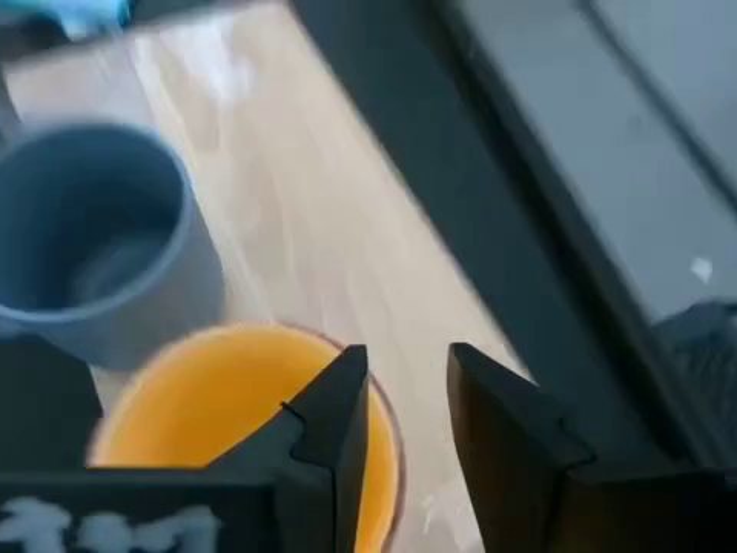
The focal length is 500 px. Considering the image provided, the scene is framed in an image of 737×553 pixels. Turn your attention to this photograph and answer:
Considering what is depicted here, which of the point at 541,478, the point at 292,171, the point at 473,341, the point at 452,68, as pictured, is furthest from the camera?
the point at 452,68

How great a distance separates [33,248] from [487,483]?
8.25 inches

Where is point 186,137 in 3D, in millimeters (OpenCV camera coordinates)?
(-116, -88, 315)

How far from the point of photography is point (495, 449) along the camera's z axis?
7.8 centimetres

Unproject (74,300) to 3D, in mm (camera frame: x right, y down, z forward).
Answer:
(-146, 12, 244)

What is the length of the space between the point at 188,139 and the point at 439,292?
0.608 ft

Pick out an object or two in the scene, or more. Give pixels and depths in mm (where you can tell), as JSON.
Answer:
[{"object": "grey-blue mug", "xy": [72, 246], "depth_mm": 232}, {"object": "orange mug", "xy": [249, 423]}]

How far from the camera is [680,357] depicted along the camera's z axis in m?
0.32

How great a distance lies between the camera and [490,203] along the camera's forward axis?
373 mm

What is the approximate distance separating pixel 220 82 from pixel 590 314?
0.29 metres

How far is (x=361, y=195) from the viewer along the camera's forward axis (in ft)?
1.01

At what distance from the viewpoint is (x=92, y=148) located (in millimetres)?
197

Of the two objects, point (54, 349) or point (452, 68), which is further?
point (452, 68)

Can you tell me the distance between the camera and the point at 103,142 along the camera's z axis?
0.640 feet

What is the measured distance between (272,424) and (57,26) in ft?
1.47

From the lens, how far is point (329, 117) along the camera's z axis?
0.33m

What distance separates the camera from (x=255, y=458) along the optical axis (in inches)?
2.34
